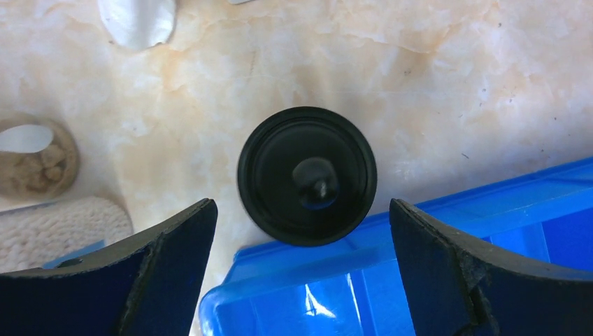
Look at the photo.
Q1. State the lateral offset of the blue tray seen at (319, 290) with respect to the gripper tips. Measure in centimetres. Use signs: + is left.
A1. -1.5

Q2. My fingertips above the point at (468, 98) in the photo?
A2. no

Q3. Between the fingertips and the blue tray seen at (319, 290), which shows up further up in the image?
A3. the fingertips

